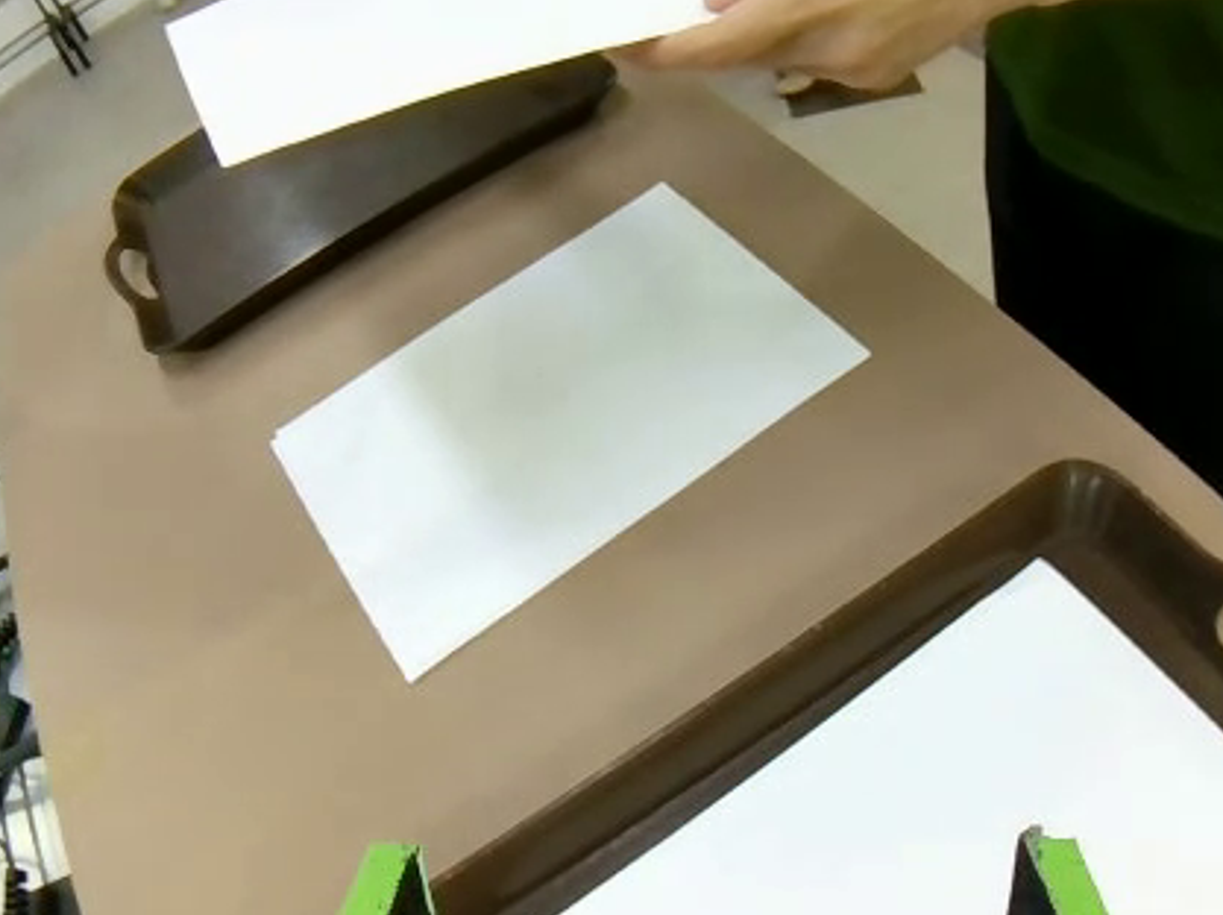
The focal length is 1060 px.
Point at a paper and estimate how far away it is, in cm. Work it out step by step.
Position in the image: (576, 394)
Opposite edges: (338, 560), (760, 262)
Size in pixels = √((760 - 338)² + (560 - 262)²) = 517 px
True size ≈ 29.7 cm
Depth = focal length · true size / size in pixels = 1060 · 29.7 / 517 = 60.9 cm
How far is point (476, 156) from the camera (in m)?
0.688
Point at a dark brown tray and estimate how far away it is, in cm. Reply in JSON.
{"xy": [1077, 517], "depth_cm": 46.8}
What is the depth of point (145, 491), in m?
0.620
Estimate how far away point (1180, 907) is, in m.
0.375
